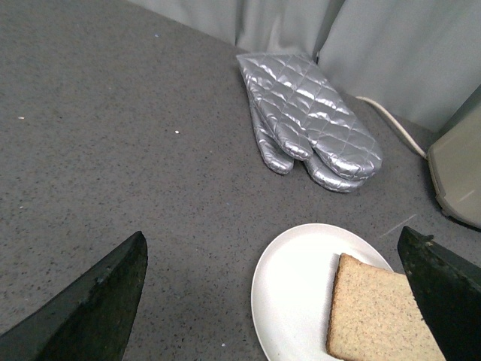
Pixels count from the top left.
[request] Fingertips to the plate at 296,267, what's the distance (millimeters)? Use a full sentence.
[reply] The distance from the fingertips to the plate at 296,267 is 258 mm.
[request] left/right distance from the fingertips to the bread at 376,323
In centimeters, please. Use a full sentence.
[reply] To line the gripper up with the bread at 376,323, it needs to move 13.3 cm to the right.
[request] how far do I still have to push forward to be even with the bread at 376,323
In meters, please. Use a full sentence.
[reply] The gripper's remaining advance to be level with the bread at 376,323 is 0.118 m.
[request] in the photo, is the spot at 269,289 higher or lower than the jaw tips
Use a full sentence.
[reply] In the photo, the spot at 269,289 appears lower than the jaw tips.
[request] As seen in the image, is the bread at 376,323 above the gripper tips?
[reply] No.
